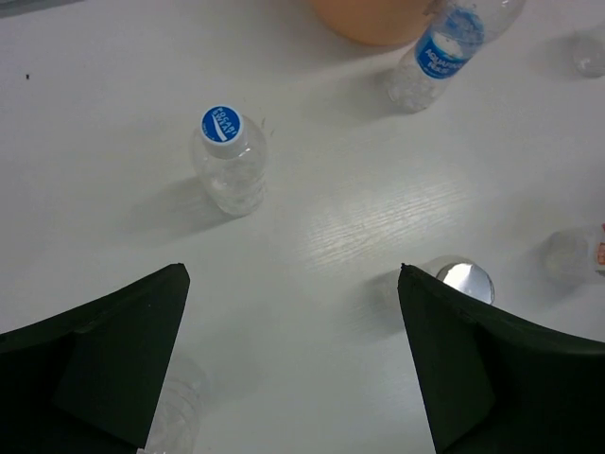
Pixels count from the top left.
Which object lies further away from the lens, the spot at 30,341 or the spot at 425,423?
spot at 425,423

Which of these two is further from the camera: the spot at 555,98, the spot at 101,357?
spot at 555,98

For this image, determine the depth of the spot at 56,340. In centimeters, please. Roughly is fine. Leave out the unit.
7

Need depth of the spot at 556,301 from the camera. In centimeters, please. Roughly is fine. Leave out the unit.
47

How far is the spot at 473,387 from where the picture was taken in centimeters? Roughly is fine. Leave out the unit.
8

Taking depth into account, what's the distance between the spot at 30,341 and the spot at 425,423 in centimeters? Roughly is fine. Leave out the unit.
46

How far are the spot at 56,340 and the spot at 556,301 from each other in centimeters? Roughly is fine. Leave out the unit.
55

